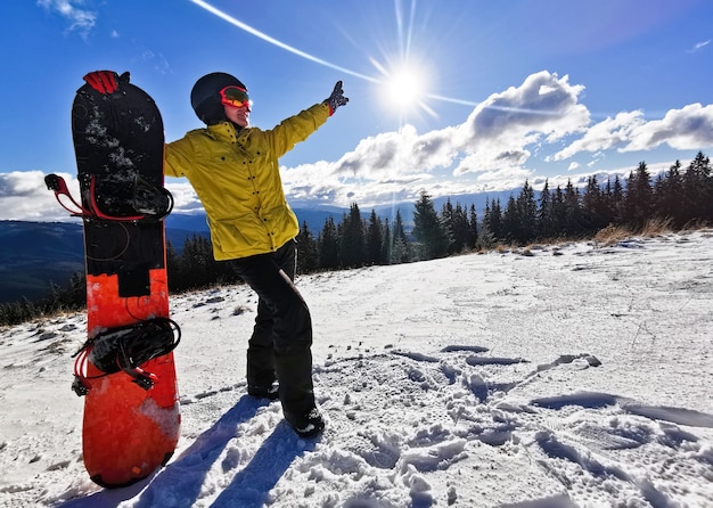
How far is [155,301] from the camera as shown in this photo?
6.86ft

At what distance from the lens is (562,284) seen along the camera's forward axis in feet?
16.5

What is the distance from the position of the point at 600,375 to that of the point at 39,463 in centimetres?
338

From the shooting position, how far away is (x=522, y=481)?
58.1 inches

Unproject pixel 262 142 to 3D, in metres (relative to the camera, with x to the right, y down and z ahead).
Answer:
(-0.68, -0.80, 2.57)

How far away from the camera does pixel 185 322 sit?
554cm

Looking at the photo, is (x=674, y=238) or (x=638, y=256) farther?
(x=674, y=238)

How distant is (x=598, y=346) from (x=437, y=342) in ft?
4.03

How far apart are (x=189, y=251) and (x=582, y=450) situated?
52857 millimetres

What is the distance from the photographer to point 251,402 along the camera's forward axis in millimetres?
2549

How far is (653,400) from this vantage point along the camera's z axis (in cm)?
188

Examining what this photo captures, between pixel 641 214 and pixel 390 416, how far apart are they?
56671 mm

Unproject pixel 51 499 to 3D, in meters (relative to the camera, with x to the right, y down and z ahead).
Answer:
(-1.44, 1.16, 1.69)

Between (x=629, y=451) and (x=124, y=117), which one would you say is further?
(x=124, y=117)

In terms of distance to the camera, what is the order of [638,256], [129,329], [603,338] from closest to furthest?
[129,329], [603,338], [638,256]

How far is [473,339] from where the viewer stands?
3197 millimetres

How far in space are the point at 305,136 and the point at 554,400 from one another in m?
2.50

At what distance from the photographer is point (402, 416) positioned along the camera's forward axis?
210 centimetres

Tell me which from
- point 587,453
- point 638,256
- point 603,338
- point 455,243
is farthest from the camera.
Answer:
point 455,243

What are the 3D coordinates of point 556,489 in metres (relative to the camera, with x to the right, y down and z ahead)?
(0.79, 0.92, 1.40)

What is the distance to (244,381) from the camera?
2.97 m

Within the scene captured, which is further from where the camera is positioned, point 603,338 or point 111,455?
point 603,338

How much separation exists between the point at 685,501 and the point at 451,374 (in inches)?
54.7
